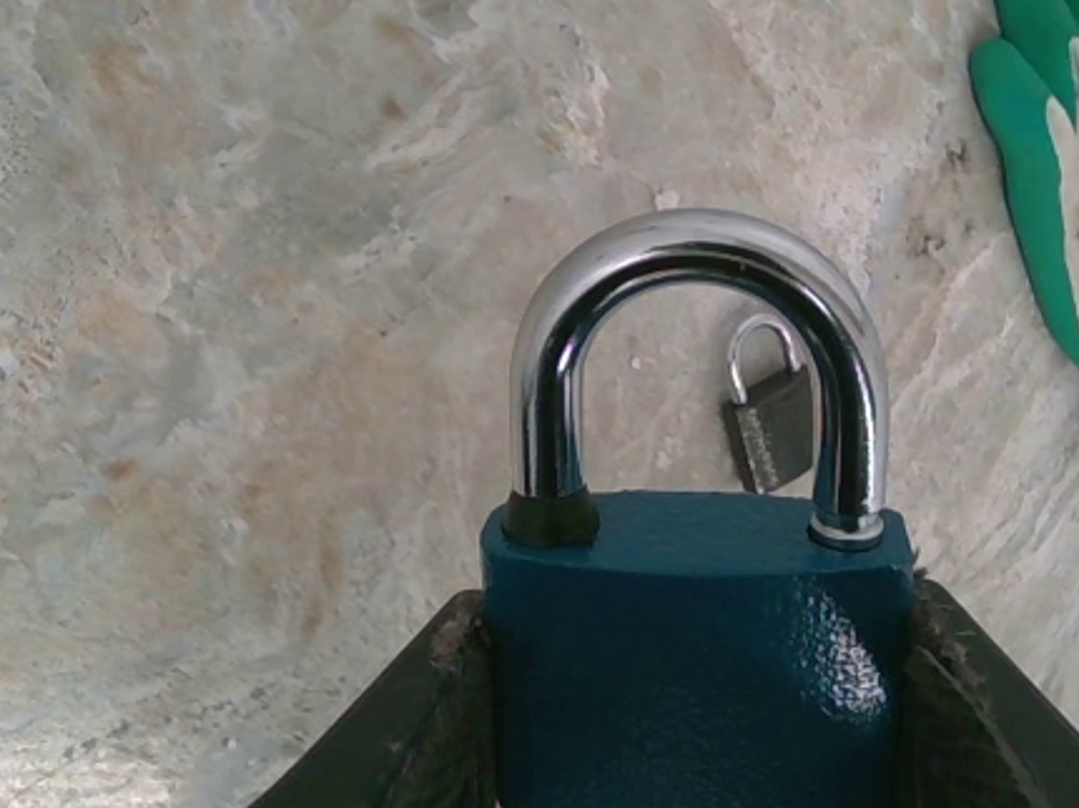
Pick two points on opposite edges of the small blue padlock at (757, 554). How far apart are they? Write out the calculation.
Actual size ~ 3.7 cm
Endpoints: (485, 554), (909, 554)
Size in the image = 909 - 485 = 424 px
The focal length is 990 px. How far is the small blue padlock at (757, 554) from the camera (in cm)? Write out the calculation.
Depth = focal length * actual size / size in the image = 990 * 3.7 / 424 = 8.6 cm
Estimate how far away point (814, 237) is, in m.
0.30
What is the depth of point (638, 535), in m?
0.09
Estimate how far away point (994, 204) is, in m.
0.35
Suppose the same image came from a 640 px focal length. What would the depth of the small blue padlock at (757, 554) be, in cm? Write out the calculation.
Depth = focal length * actual size / size in the image = 640 * 3.7 / 424 = 5.6 cm
